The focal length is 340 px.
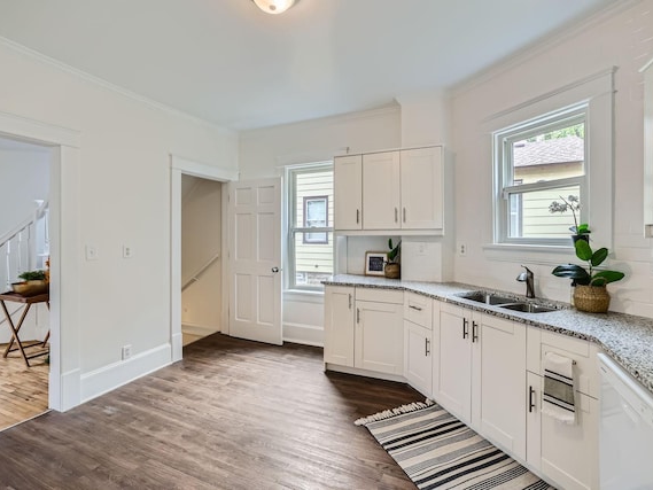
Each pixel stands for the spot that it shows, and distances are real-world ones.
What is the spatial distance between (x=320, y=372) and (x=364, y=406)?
2.50 ft

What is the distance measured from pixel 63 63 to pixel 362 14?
2.24 m

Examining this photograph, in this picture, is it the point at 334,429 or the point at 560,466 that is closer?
the point at 560,466

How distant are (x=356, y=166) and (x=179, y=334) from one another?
2.56 metres

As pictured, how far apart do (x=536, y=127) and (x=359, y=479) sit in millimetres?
2684

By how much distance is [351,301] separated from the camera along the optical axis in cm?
319

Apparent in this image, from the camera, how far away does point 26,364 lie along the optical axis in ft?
11.2

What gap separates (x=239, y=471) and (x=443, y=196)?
8.44 feet

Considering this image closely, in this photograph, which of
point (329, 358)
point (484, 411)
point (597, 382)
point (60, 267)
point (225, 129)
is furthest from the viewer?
point (225, 129)

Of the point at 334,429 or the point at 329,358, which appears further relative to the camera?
the point at 329,358

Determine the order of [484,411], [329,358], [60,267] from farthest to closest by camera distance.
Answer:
[329,358]
[60,267]
[484,411]

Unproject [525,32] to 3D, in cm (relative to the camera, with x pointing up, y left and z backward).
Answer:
(142, -133, -226)

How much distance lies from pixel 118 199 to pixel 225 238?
160 cm

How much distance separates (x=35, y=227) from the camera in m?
4.21

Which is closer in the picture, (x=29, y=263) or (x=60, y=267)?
(x=60, y=267)

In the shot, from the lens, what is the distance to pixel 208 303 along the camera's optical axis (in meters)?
4.74

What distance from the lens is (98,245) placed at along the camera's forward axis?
284 cm

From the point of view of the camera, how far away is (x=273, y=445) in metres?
2.16

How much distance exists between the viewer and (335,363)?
3.28 meters

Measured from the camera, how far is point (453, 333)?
239cm

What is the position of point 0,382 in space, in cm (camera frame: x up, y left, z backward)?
(-124, 292, -306)

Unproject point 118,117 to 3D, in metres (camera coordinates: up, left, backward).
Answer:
(1.12, 1.84, -3.01)

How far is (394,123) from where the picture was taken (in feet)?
11.8
